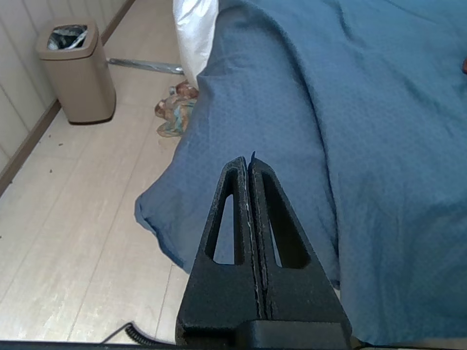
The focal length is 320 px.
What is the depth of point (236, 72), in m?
0.39
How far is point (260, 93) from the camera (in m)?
0.36
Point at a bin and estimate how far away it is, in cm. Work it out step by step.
Position in the image: (75, 70)
Edges: (50, 80), (107, 62)
Span in the image = sqrt((107 - 50)**2 + (80 - 62)**2) = 60 px
Actual span ~ 20.2 cm
Depth = focal length * actual span / span in the image = 320 * 20.2 / 60 = 107.7 cm
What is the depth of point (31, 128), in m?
1.13
